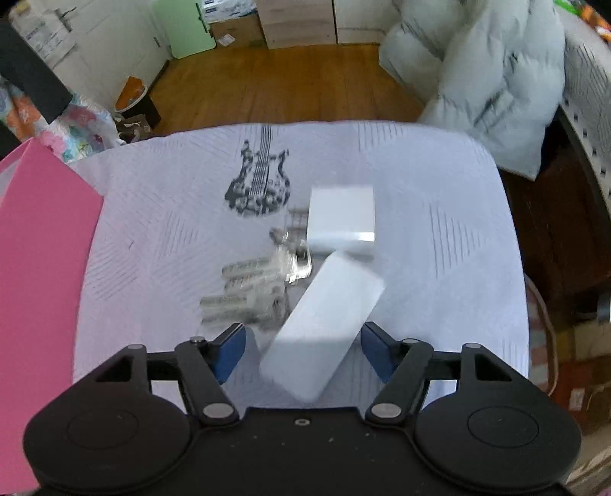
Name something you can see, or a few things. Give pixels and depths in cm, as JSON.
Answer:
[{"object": "grey puffer jacket", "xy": [493, 73], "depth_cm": 35.5}, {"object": "white-clothed table", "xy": [439, 214], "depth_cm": 17.9}, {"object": "long white box", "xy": [325, 324], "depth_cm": 13.8}, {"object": "square white box", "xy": [342, 218], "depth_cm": 16.4}]

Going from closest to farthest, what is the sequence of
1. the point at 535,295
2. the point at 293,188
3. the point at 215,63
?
the point at 293,188
the point at 535,295
the point at 215,63

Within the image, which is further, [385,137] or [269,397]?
[385,137]

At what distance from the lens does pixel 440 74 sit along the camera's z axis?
43.9cm

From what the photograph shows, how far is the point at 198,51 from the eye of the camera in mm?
1643

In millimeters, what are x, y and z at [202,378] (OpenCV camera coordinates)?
(-27, 31, 71)

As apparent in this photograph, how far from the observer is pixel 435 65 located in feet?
1.75

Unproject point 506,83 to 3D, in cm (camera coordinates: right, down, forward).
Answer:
(42.8, -38.2, 38.6)

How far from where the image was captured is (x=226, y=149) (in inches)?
8.81

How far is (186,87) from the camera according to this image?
1.47 m

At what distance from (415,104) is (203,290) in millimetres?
1404

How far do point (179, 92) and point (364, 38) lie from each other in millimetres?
1232

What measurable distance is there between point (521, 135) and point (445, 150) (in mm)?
557

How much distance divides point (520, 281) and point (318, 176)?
0.17m

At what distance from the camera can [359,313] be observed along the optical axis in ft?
0.46

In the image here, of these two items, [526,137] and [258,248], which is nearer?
[258,248]

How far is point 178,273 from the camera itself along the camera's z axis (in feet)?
0.62

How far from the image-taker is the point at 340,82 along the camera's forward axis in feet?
4.14
